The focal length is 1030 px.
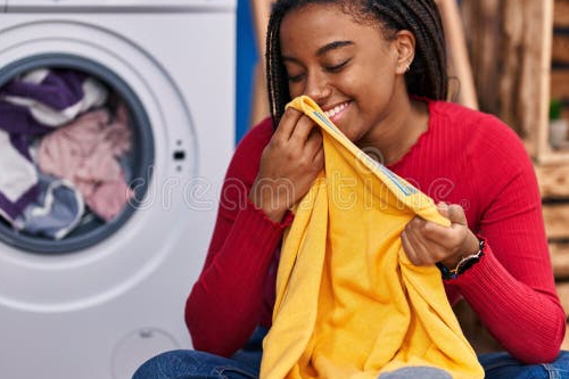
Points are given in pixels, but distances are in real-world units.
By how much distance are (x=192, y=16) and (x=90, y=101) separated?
26 centimetres

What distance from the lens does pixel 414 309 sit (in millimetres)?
1369

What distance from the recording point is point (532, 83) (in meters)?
2.37

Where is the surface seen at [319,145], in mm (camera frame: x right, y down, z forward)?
(48, -61, 1410)

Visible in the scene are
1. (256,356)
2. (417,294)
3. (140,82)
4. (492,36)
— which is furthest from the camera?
(492,36)

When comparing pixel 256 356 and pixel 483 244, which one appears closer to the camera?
pixel 483 244

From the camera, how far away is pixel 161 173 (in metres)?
2.05

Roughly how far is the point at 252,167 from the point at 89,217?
23.7 inches

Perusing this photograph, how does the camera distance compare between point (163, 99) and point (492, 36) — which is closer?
point (163, 99)

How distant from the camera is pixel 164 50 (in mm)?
2012

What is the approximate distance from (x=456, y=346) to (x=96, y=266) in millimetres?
922

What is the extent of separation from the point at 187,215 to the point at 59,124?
0.31 metres

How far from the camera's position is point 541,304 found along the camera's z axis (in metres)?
1.43

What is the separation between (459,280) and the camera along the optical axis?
4.50 feet

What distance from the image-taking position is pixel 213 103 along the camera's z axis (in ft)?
6.78

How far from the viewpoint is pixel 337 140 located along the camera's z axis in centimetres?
137

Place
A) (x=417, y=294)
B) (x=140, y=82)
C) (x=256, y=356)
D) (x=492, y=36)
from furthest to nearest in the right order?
(x=492, y=36), (x=140, y=82), (x=256, y=356), (x=417, y=294)

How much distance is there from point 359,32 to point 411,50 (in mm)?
121

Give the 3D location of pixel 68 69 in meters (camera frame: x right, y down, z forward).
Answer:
(-0.42, -0.23, 2.01)

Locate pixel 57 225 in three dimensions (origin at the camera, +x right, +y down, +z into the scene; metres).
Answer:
(-0.44, 0.07, 2.02)

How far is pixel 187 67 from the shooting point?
204cm

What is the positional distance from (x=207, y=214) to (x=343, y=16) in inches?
30.4

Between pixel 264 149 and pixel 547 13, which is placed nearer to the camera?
pixel 264 149
